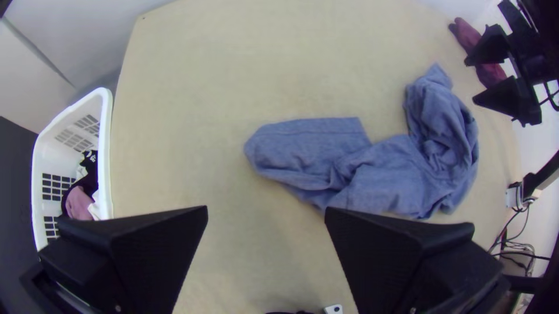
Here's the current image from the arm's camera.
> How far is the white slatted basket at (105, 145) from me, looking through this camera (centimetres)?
Close to 25.4 centimetres.
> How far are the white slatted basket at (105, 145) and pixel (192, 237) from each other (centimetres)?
Around 29.0 centimetres, point to point.
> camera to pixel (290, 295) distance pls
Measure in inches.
I'd estimate 8.6 inches.
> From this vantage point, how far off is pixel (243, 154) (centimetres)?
Depth: 25.8 centimetres.
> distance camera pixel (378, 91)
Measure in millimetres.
280 millimetres.
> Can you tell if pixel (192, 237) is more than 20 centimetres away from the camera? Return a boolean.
false
